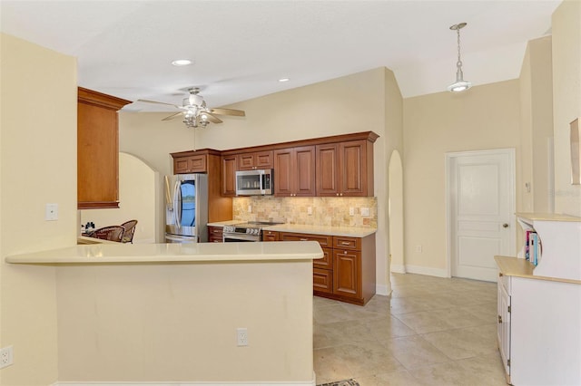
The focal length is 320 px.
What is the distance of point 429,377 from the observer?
250cm

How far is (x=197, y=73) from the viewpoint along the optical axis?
14.5 feet

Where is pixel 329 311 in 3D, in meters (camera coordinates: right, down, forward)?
(0.47, 1.42, 3.85)

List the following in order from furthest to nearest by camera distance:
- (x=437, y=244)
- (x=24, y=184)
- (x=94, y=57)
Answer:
(x=437, y=244) → (x=94, y=57) → (x=24, y=184)

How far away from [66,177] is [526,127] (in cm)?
507

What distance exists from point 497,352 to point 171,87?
5.19 metres

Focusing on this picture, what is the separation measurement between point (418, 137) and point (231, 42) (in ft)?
11.6

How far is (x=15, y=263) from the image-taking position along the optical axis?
2119 mm

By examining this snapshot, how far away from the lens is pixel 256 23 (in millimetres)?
3076

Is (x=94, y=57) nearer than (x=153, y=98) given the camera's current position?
Yes

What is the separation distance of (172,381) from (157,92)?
4.33m

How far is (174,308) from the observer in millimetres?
2291

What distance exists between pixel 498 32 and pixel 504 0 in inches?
30.6

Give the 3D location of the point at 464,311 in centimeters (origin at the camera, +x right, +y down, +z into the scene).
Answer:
(207, 141, 383)

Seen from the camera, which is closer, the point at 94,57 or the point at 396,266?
the point at 94,57

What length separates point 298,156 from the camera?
4.88 metres

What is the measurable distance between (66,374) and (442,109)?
5.70 metres

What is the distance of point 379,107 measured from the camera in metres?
4.48

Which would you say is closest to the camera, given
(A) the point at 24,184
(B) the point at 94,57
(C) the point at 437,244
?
(A) the point at 24,184

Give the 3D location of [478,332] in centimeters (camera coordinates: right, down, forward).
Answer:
(190, 141, 325)

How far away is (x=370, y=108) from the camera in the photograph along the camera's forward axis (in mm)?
4559

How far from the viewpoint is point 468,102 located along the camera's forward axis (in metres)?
5.02

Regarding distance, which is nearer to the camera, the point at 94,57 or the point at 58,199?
the point at 58,199
